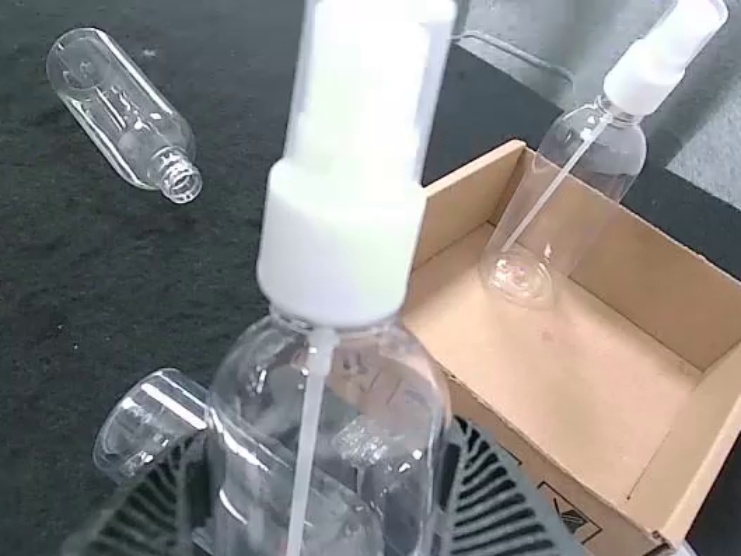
Quick one: is the bottle near [133, 125] under 29 millimeters wide? Reply YES or NO.
NO
Looking at this photo, what's the depth of the bottle near [133, 125]? Measure in mm.
295
